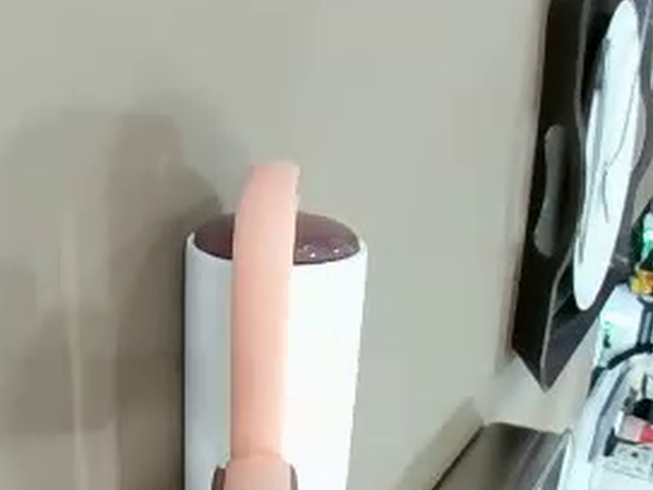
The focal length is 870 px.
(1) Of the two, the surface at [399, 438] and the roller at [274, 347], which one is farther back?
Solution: Of the surface at [399, 438] and the roller at [274, 347], the more distant from the viewpoint is the surface at [399, 438].
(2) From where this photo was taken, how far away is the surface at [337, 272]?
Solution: In camera coordinates, the surface at [337, 272] has a depth of 196 millimetres.
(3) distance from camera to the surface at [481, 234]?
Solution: From the look of it, the surface at [481, 234] is 459 millimetres from the camera.
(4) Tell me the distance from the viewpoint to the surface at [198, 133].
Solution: The surface at [198, 133] is at a depth of 214 millimetres.
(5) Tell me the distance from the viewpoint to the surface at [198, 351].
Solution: Measured from the camera, the surface at [198, 351] is 203 millimetres away.
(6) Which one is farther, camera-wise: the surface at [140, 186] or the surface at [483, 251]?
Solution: As for the surface at [140, 186] and the surface at [483, 251], the farther away is the surface at [483, 251].
